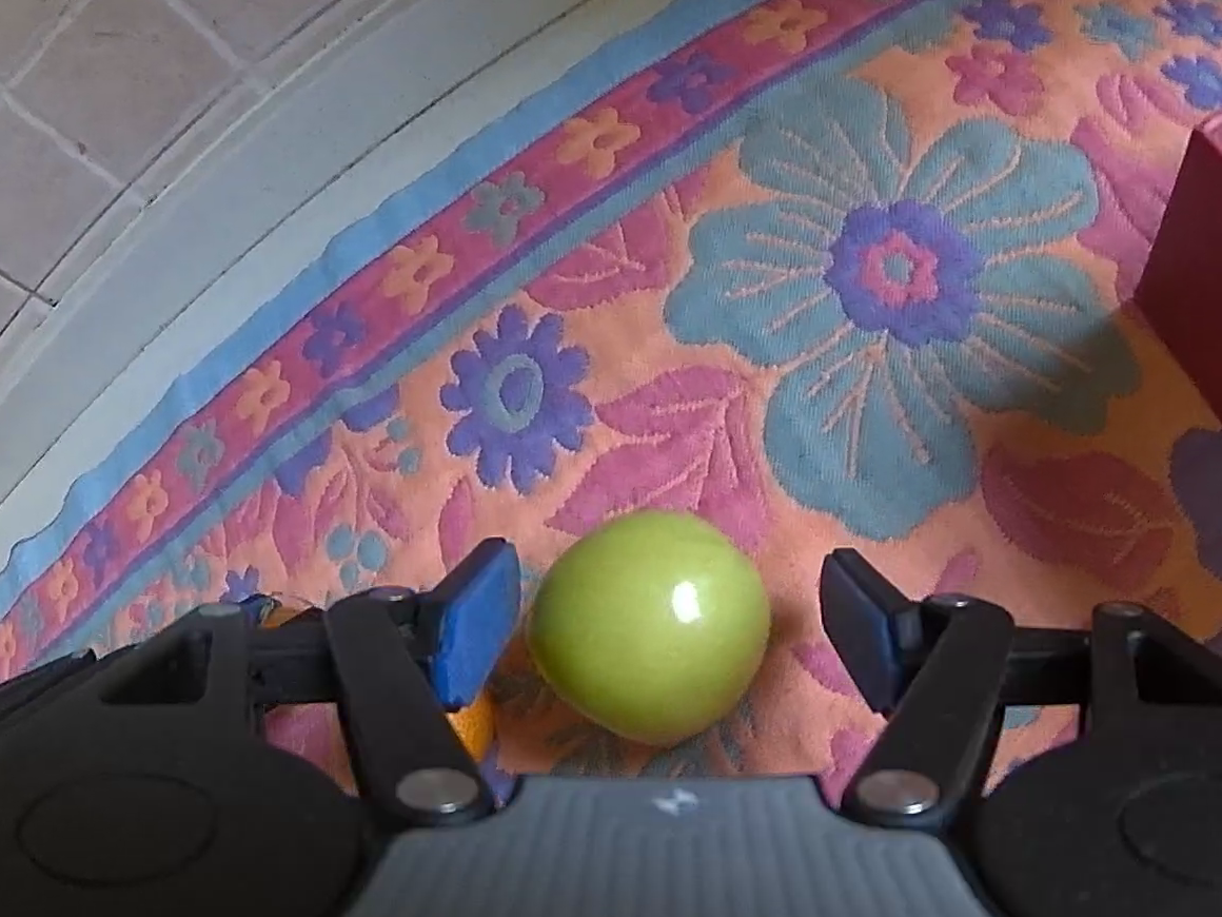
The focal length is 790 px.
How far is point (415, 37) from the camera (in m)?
0.28
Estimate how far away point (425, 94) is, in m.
0.29
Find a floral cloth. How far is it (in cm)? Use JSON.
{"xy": [811, 288], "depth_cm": 21.0}
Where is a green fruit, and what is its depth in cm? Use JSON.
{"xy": [647, 626], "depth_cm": 14.6}
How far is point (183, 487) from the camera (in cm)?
26.1
